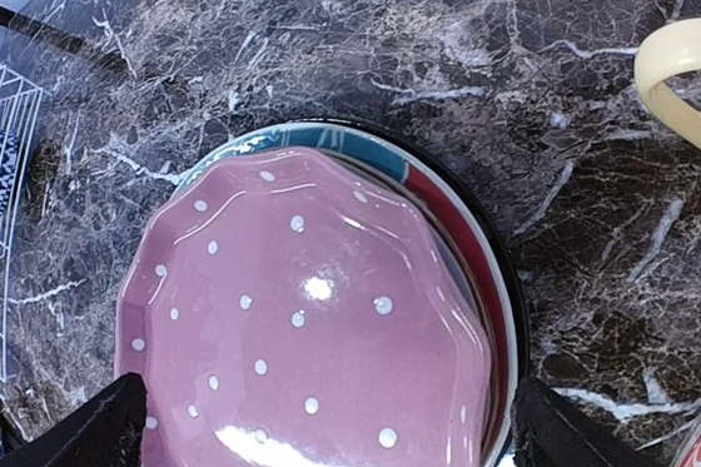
What's the planar correction from the current tool axis to the pale yellow mug? Reply in plain English. Answer: For the TCP to aim directly at the pale yellow mug, the required in-plane correction is 8.4 centimeters right and 8.2 centimeters up.
Quick one: fingertip distance to the plate @ (292, 296)? Reply in plain English. Answer: The plate @ (292, 296) sits 8.0 centimeters from the gripper's fingertips.
Is the gripper going to be short of the pale yellow mug even after moving 7 centimeters in the direction it points? Answer: No
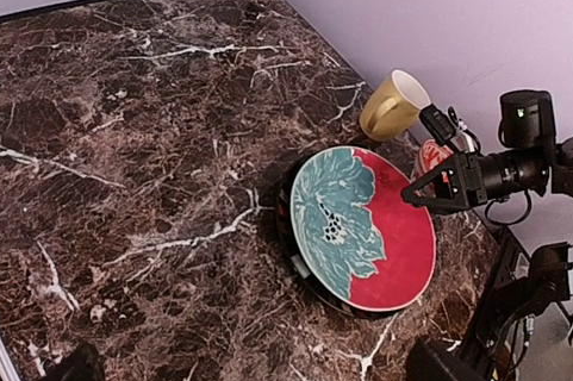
Quick one: fingertip distance to the plate @ (367, 243)? Reply in plain English. Answer: The plate @ (367, 243) sits 41.2 centimeters from the gripper's fingertips.
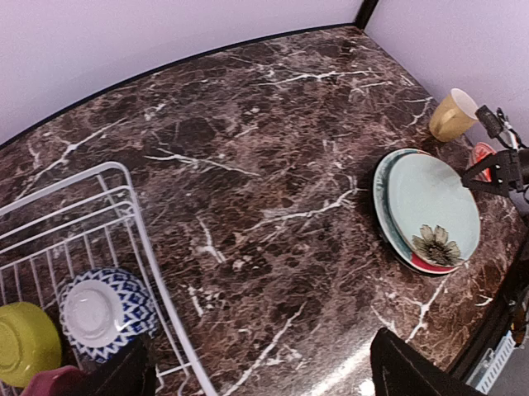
Quick one: fingertip distance to the plate @ (426, 193)? Reply in plain English. Answer: The plate @ (426, 193) sits 42.0 centimeters from the gripper's fingertips.
